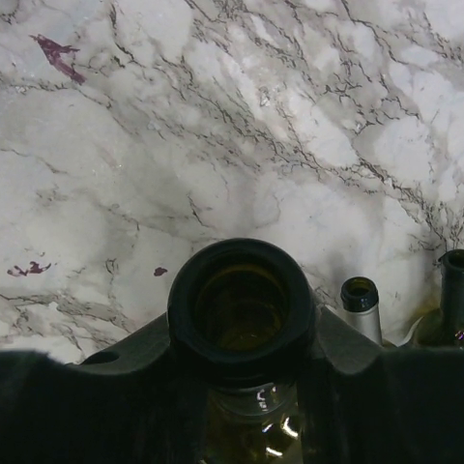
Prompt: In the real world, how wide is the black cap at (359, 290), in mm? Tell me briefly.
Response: Somewhere near 28 mm.

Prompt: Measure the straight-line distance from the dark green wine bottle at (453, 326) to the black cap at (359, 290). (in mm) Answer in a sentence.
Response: I'd say 112 mm.

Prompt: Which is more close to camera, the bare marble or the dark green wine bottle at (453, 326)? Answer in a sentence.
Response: The bare marble is closer to the camera.

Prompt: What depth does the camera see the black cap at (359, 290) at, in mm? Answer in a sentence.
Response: The black cap at (359, 290) sits about 297 mm away.

